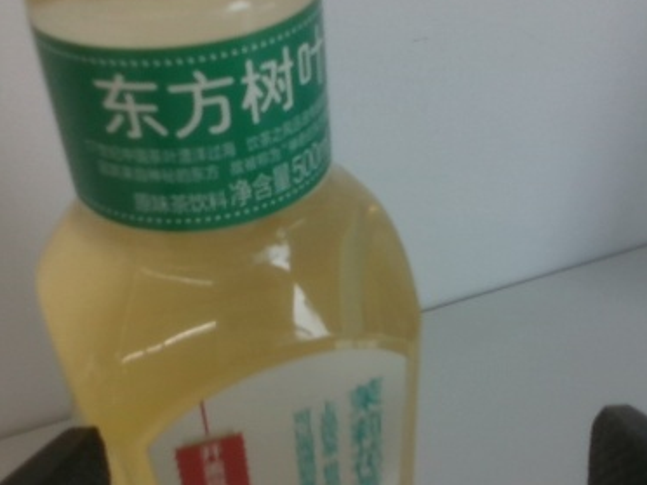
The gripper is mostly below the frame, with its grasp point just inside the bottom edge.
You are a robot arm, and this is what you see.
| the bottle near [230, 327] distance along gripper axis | 133 mm. |
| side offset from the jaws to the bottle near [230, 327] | 37 mm to the left. |
